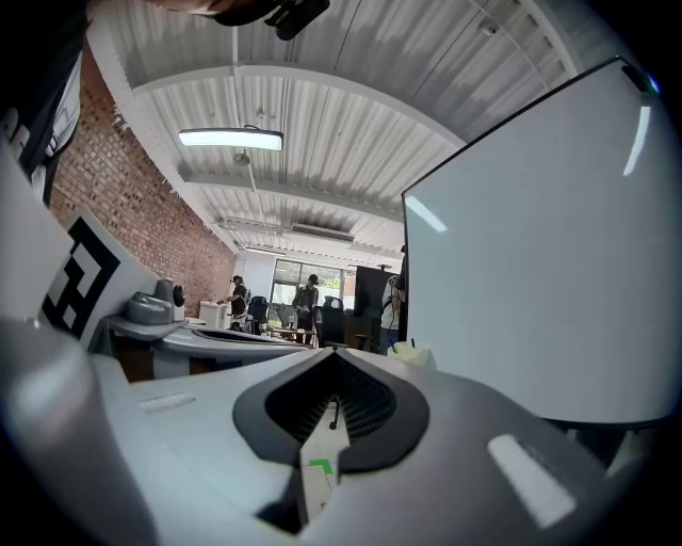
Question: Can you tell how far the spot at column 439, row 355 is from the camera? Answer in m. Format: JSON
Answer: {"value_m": 0.452}

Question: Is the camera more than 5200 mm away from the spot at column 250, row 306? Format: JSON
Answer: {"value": false}

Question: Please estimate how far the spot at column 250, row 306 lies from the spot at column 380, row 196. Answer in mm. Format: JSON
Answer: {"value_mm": 3102}

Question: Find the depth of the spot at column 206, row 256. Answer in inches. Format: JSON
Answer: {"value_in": 119.0}

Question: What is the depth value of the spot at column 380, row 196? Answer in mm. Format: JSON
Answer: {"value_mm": 2439}

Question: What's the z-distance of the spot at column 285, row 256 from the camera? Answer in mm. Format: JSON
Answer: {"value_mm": 4751}

